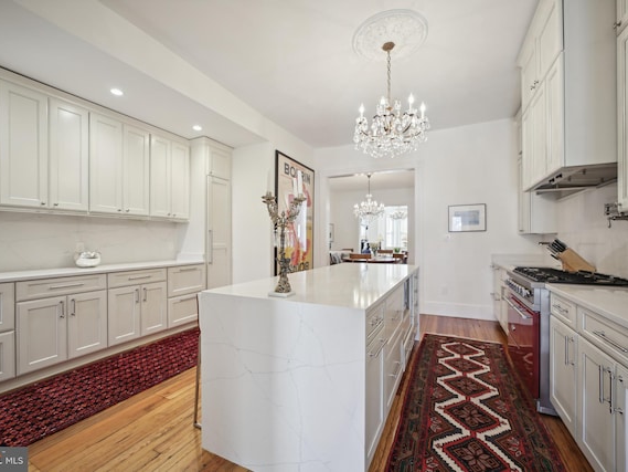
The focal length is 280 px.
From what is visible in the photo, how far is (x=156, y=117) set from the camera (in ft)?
10.6

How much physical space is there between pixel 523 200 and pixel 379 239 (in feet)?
22.0

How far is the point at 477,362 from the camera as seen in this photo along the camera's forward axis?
2.78 m

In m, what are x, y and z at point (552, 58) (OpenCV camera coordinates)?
(1.65, -1.23, 2.02)

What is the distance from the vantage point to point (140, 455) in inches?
59.8

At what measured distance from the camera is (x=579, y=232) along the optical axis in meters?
2.78

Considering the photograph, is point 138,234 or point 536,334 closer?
point 536,334

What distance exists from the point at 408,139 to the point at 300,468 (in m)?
2.66

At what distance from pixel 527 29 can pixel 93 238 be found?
4.66 m

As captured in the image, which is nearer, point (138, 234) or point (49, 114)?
point (49, 114)

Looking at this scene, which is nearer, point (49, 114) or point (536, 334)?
point (536, 334)

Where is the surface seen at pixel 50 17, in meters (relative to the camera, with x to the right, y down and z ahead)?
(-1.71, -1.41, 1.76)

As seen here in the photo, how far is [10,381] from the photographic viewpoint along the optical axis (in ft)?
7.10

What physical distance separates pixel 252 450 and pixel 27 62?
3.21 metres

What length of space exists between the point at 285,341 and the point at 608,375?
143cm

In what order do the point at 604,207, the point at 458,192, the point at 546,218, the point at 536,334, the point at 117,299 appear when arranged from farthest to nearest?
the point at 458,192, the point at 546,218, the point at 117,299, the point at 604,207, the point at 536,334

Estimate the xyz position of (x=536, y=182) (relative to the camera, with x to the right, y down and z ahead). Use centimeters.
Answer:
(194, -46, 254)

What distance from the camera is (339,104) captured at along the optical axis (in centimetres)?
375

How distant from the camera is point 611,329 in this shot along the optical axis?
1263mm

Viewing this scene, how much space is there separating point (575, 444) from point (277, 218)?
2.18 meters

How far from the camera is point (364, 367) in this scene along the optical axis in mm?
1206

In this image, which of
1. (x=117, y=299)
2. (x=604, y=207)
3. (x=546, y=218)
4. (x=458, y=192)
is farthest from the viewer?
(x=458, y=192)

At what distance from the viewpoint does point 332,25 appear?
2341mm
